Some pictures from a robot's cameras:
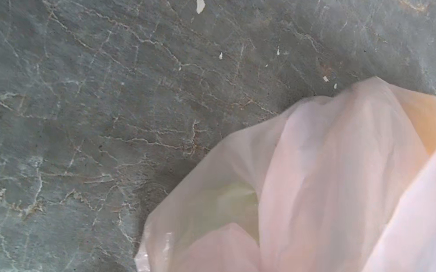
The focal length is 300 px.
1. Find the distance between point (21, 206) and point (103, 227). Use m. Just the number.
0.040
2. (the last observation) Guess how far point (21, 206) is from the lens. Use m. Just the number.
0.163
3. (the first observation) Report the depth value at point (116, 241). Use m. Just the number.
0.183
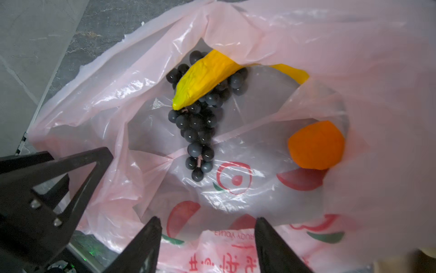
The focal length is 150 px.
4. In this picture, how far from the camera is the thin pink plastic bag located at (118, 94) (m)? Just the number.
0.132
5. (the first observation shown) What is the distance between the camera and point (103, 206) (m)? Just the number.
0.180
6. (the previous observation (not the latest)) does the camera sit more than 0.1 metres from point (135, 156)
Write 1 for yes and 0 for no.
1
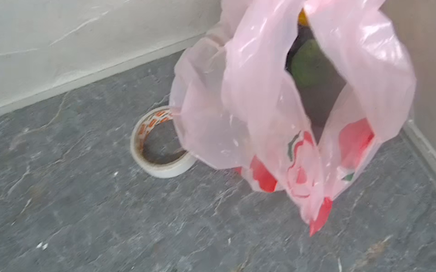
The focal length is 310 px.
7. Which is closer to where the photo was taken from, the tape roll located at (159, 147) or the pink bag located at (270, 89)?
pink bag
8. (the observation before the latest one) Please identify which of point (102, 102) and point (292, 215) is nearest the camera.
point (102, 102)
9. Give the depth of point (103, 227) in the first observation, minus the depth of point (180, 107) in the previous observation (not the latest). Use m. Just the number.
0.045
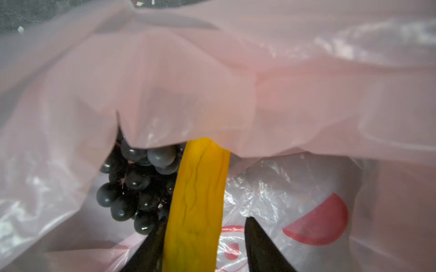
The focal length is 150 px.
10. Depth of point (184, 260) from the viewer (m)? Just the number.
0.070
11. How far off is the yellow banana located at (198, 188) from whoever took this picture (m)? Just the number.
0.077
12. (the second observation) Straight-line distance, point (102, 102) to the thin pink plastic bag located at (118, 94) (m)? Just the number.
0.015
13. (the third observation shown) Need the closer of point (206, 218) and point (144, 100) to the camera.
point (206, 218)
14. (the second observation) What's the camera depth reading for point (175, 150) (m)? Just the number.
0.241
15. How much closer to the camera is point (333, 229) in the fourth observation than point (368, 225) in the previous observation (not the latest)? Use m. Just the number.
0.197
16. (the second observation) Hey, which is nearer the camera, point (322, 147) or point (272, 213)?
point (322, 147)
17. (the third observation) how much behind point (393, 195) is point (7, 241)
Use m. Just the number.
0.068
